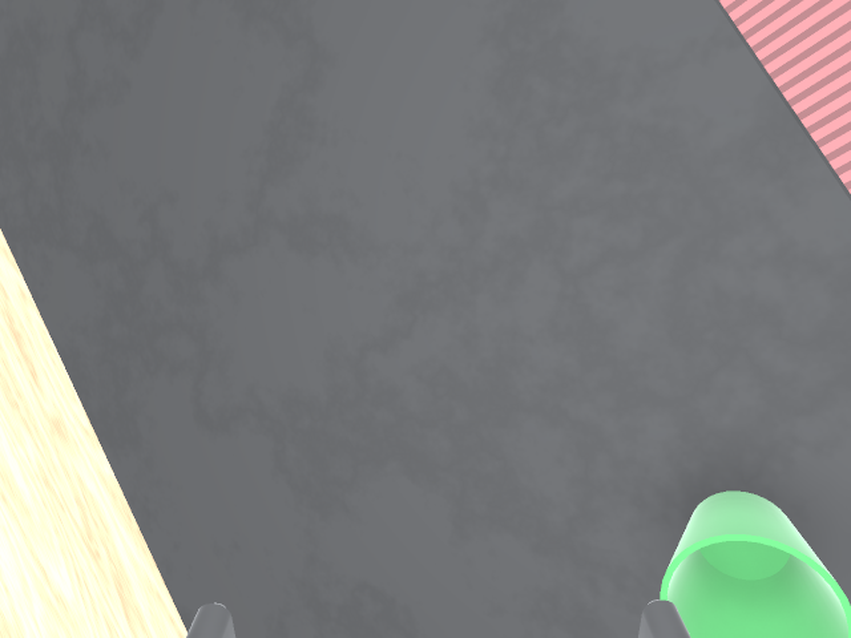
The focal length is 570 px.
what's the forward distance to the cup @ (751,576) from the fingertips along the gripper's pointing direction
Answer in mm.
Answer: Approx. 157mm
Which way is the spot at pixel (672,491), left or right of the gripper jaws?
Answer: Right
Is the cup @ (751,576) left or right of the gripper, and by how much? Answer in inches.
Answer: 7.1in right
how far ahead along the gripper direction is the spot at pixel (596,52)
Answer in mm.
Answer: Approx. 271mm
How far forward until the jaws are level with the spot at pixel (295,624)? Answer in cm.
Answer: Approx. 26.5cm
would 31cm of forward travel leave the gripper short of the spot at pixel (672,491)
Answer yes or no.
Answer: No
